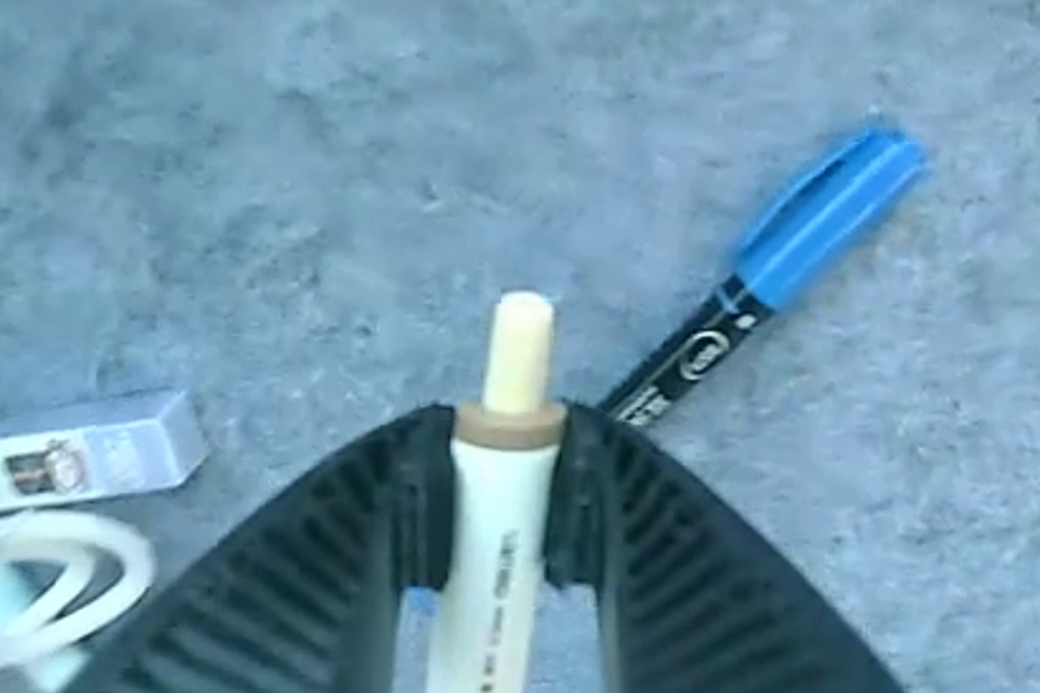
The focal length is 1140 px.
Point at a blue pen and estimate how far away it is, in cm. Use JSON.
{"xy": [854, 185], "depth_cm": 21.1}
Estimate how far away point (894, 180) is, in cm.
20.9
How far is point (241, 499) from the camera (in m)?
0.252
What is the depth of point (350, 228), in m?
0.231
